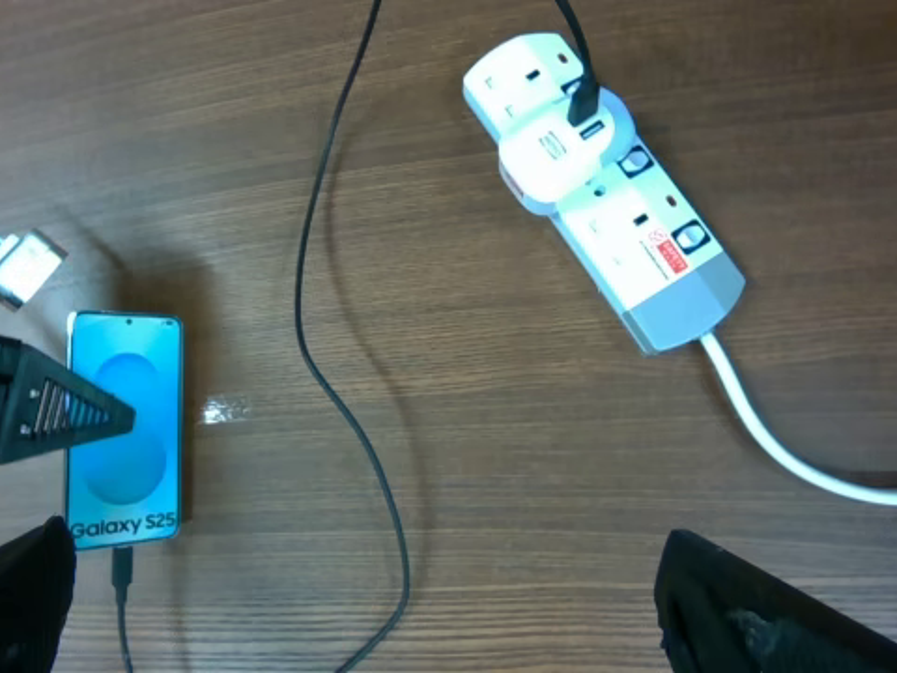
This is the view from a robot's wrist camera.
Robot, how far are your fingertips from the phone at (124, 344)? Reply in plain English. approx 32.4 cm
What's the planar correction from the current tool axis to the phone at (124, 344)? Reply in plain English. The gripper should go 15.3 cm to the left and 9.2 cm down.
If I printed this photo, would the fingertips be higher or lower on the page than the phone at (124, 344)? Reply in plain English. In the photo, the fingertips appear lower than the phone at (124, 344).
